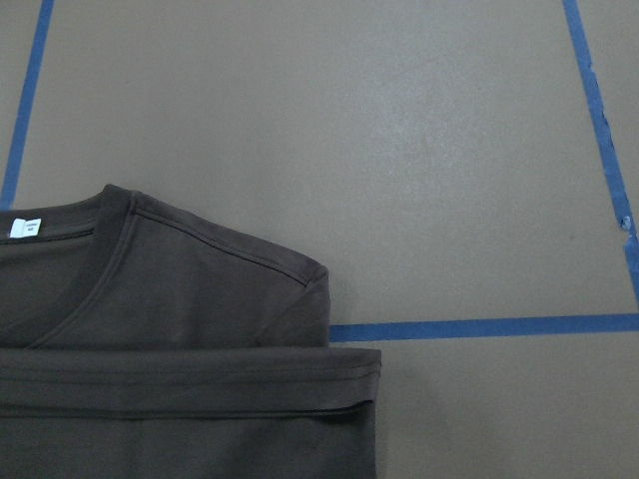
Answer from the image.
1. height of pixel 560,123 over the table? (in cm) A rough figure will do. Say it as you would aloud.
Zero centimetres.
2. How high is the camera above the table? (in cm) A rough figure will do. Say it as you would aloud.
Twenty-seven centimetres.
